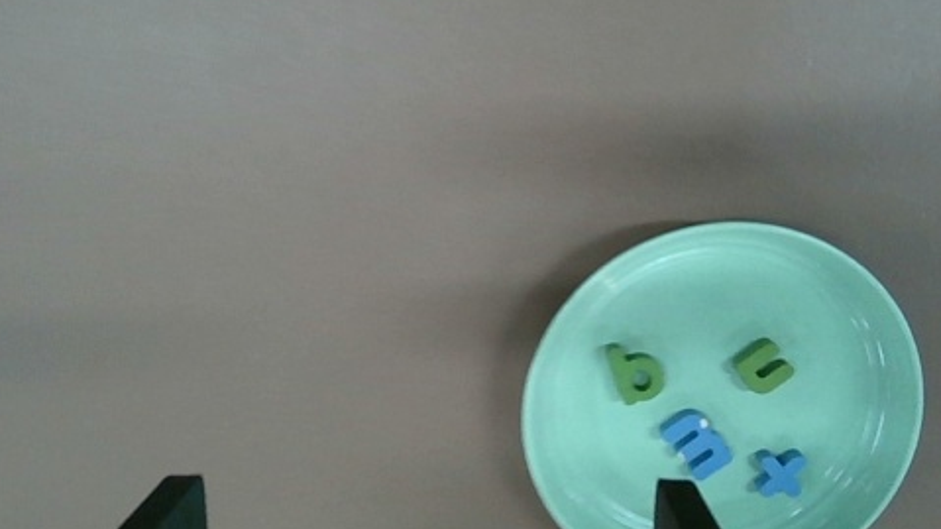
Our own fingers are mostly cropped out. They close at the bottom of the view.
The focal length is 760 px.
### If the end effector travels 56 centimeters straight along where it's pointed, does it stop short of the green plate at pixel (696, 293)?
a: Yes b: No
b

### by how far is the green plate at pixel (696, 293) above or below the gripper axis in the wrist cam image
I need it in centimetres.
Up by 1 centimeter.

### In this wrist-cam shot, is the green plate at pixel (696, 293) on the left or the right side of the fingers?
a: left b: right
b

